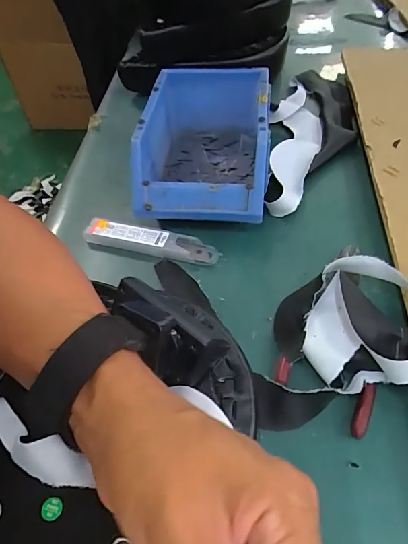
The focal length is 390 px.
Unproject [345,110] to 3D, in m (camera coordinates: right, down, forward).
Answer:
(0.176, -0.200, 0.478)

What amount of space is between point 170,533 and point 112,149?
0.444m

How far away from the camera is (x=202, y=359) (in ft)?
0.693

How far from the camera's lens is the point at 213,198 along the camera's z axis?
34.2 centimetres

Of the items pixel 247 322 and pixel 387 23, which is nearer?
pixel 247 322

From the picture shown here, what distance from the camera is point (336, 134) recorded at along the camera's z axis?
1.427 feet

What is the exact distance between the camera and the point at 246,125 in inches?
17.70

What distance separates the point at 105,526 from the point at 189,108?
15.94 inches

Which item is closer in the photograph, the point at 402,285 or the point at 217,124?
the point at 402,285

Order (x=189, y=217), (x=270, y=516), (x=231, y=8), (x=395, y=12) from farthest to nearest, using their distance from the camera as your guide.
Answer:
(x=395, y=12) → (x=231, y=8) → (x=189, y=217) → (x=270, y=516)

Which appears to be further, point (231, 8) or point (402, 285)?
point (231, 8)

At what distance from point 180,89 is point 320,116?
0.178 metres

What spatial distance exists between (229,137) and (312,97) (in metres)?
0.143

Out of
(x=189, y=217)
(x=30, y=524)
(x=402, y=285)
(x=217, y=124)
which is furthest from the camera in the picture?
(x=217, y=124)

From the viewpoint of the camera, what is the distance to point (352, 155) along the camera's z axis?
0.417m

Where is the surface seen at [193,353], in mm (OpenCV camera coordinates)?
(-6, 44, 207)

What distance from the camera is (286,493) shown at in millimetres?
127

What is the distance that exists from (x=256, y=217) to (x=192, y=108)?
184 mm

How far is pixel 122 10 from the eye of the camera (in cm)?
60.0

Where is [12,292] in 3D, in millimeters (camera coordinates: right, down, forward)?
(-101, 11, 203)

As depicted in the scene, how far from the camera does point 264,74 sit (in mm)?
403

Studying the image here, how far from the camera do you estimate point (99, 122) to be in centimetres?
50.1

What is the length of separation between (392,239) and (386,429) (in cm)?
15.8
